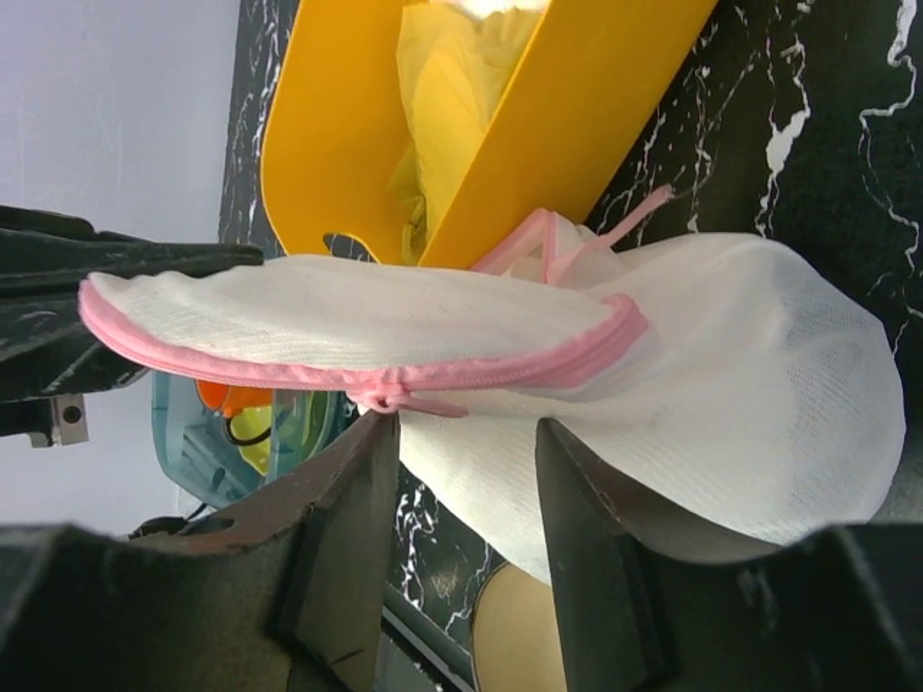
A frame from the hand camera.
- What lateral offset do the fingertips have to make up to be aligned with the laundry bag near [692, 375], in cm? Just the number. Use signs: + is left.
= -7.5
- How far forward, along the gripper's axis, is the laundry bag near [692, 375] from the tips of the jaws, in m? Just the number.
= 0.030
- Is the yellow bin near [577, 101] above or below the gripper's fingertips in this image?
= above
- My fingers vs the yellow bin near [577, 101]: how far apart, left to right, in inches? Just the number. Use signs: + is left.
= -2.0
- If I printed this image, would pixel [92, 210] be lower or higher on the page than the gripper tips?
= higher
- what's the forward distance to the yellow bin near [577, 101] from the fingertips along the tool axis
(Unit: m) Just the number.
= 0.164
